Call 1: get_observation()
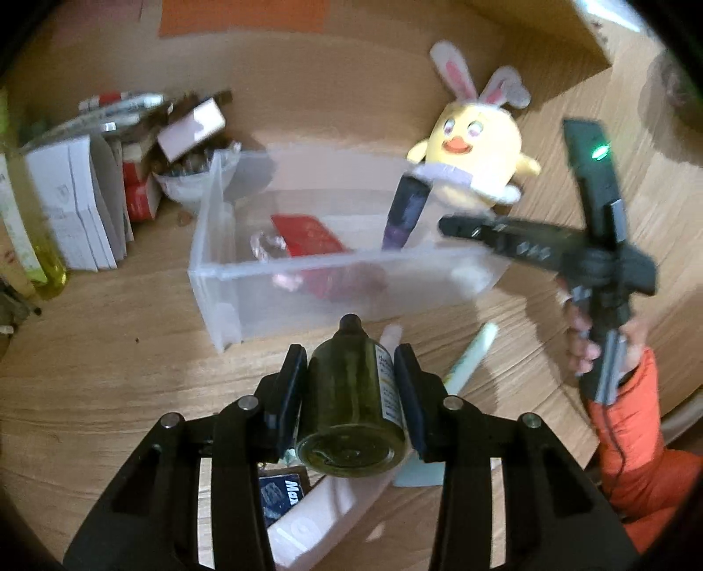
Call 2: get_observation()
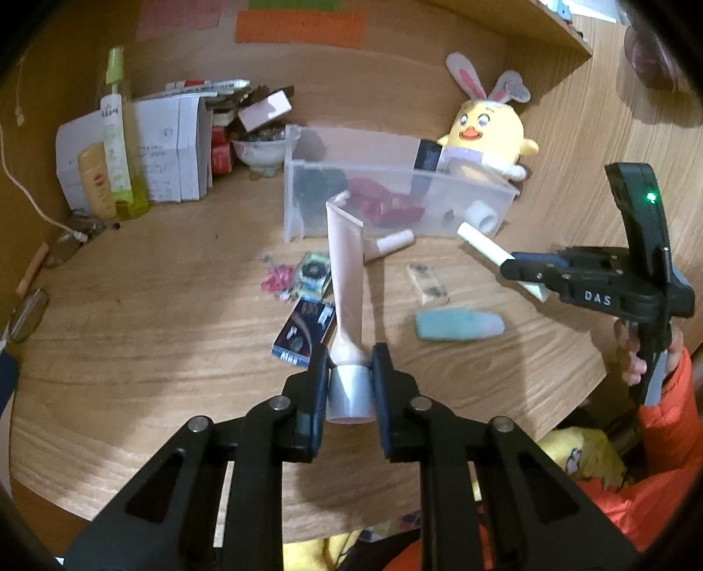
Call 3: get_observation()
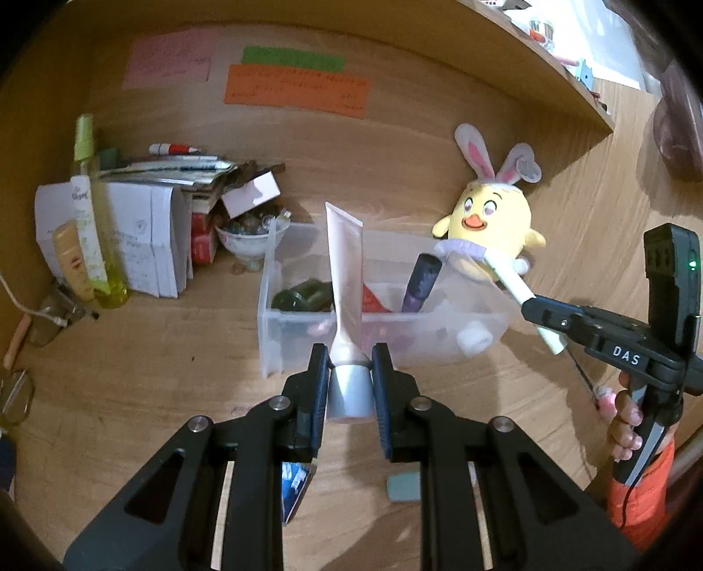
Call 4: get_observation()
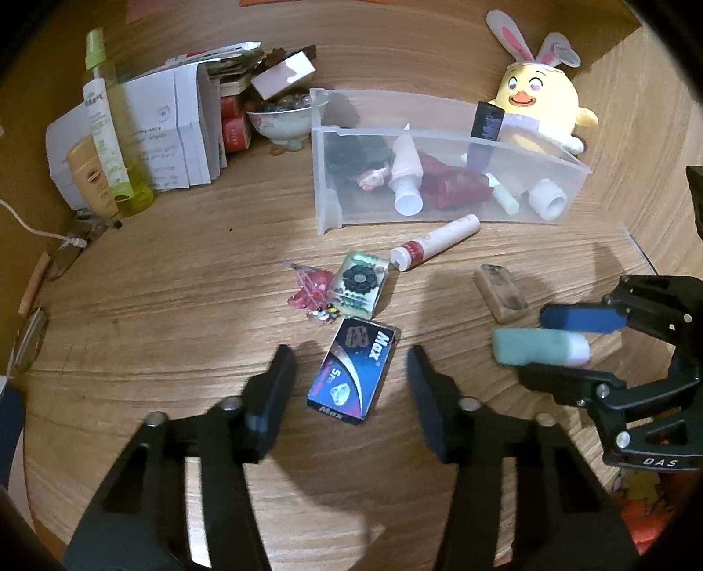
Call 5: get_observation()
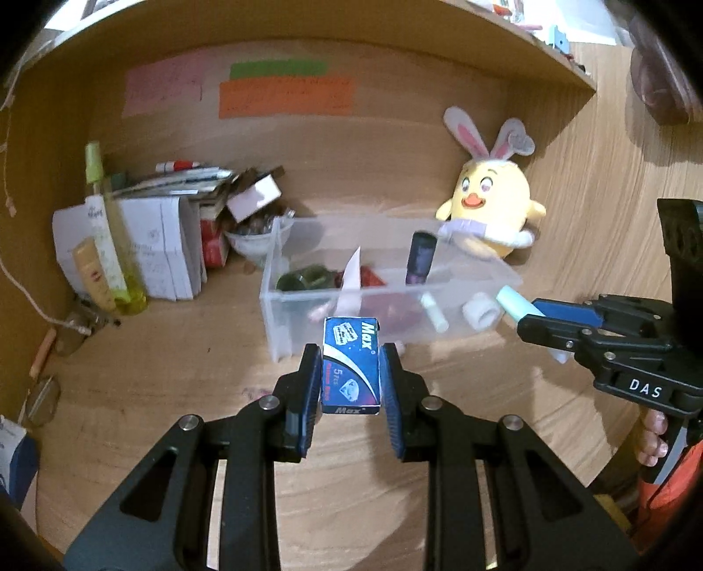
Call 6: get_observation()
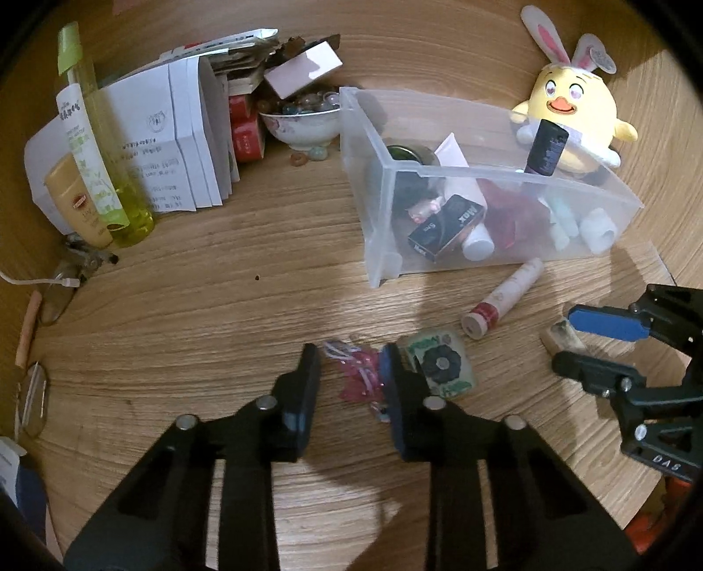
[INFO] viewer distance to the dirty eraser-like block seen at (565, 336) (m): 0.122
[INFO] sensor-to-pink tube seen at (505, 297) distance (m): 0.137
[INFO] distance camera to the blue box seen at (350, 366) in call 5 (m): 0.122
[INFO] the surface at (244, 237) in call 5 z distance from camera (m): 0.336
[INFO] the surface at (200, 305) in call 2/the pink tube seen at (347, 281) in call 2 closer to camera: pink tube seen at (347, 281) in call 2
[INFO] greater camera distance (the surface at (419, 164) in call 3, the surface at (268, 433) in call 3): surface at (419, 164) in call 3
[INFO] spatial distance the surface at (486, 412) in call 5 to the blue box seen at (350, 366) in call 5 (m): 0.162
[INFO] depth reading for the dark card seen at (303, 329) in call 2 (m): 0.167
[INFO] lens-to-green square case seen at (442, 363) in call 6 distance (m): 0.116
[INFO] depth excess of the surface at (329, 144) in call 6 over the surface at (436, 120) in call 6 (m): 0.043
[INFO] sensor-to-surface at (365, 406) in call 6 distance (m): 0.116
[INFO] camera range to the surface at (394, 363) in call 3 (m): 0.253
